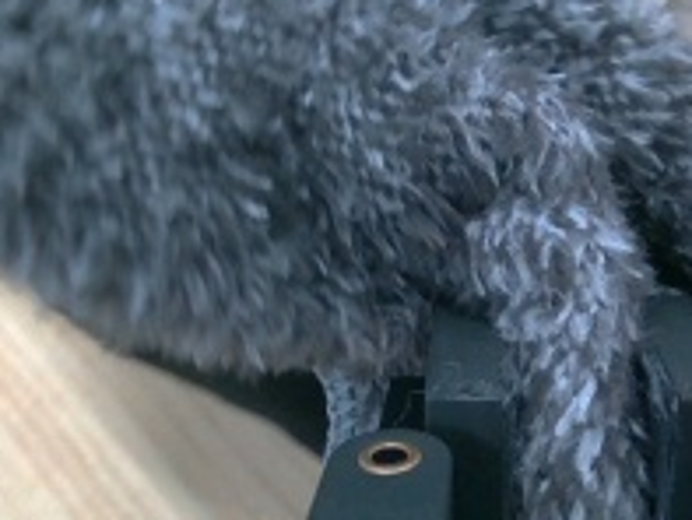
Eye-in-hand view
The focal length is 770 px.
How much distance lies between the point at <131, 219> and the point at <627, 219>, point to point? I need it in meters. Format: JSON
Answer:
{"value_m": 0.057}
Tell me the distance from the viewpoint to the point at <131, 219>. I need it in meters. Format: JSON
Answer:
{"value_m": 0.093}
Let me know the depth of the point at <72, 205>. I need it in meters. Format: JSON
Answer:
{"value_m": 0.093}
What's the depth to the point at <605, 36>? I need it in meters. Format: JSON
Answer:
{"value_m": 0.089}
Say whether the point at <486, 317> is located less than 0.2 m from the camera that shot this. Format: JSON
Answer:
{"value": true}
